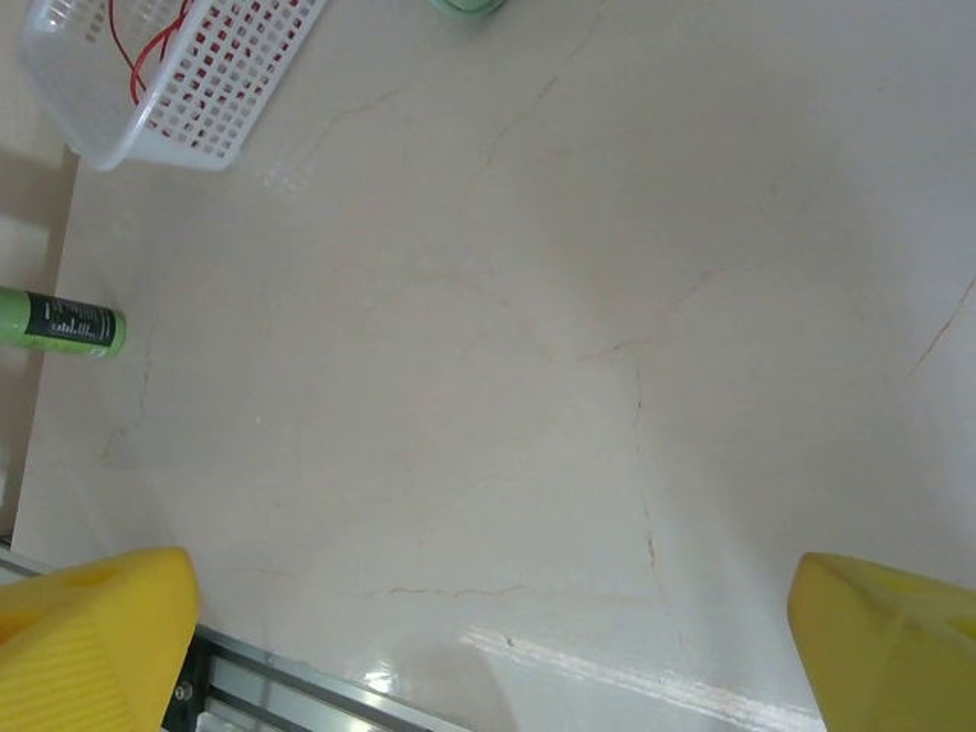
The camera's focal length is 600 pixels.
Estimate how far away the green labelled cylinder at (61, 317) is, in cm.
53.1
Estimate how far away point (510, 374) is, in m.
0.362
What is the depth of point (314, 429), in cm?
43.6
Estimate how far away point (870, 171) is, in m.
0.283
